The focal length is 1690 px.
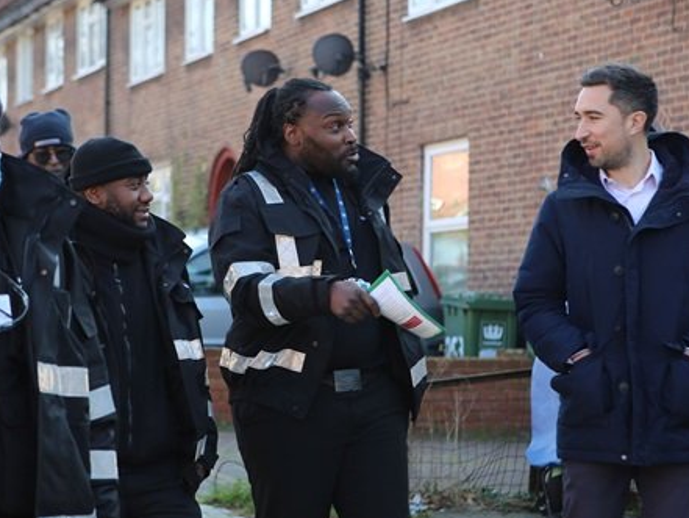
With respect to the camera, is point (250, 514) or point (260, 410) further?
point (250, 514)

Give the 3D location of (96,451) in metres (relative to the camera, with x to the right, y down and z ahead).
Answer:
(-0.57, 0.44, 3.86)

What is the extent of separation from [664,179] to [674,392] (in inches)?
26.7

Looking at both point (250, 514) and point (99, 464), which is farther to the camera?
point (250, 514)

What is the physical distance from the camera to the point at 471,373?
12.9 metres

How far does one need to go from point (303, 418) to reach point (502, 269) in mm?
12532

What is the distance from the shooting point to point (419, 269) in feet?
46.2

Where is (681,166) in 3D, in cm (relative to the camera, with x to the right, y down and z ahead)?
(107, -29, 536)

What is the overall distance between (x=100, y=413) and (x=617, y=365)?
73.1 inches

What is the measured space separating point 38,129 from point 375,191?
12.3 ft

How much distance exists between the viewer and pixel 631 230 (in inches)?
205

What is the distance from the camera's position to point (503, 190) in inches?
690

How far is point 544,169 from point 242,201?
1167cm

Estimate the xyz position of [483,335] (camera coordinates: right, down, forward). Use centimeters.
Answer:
(131, 72, 1594)

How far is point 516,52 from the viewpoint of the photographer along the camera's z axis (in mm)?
17429

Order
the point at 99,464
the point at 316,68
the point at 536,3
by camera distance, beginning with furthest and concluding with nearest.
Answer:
1. the point at 316,68
2. the point at 536,3
3. the point at 99,464

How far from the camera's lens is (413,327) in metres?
4.84

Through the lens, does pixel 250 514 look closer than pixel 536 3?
Yes

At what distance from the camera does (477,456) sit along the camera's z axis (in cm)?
1062

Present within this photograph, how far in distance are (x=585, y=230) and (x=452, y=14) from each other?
13726 millimetres

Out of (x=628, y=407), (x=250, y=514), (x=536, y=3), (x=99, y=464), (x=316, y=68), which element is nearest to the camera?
(x=99, y=464)

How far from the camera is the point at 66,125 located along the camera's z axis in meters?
8.84

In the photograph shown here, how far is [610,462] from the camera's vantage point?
16.7 feet
